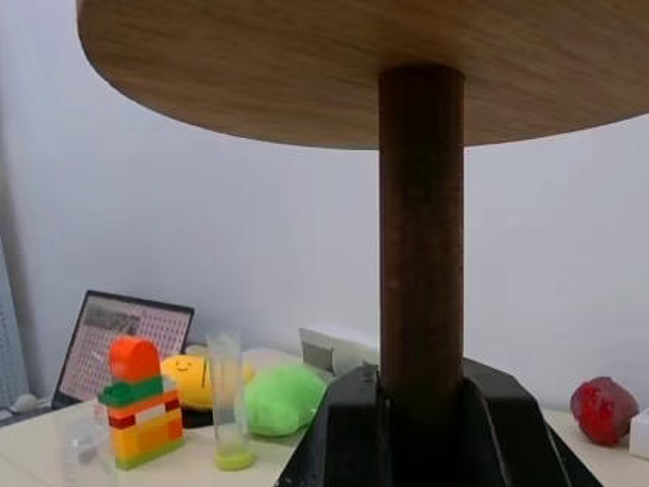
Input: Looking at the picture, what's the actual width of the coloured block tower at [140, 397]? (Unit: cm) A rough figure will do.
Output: 6 cm
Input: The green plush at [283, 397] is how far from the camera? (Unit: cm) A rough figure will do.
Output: 59 cm
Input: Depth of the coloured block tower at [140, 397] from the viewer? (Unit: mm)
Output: 554 mm
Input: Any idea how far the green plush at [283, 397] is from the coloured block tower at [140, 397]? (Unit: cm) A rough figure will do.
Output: 13 cm
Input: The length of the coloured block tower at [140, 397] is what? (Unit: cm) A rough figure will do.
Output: 12 cm
